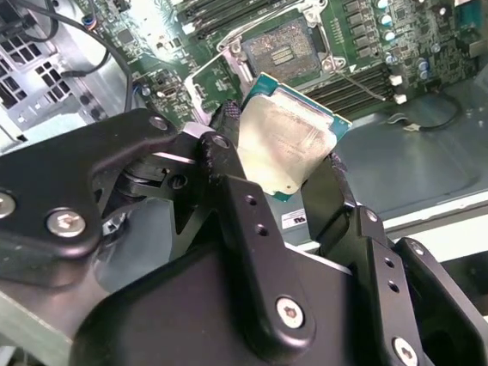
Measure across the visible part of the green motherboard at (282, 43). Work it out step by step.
True size: about 31.2 cm
Edges: (113, 43), (472, 43)
Size in the image = 472 - 113 = 359 px
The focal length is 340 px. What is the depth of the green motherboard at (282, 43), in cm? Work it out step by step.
Distance from the camera = focal length * true size / size in the image = 340 * 31.2 / 359 = 29.5 cm
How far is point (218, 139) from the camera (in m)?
0.115
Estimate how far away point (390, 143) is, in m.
0.303
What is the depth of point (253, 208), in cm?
8.5
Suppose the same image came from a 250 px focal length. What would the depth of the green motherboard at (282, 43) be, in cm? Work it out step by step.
Distance from the camera = focal length * true size / size in the image = 250 * 31.2 / 359 = 21.7 cm
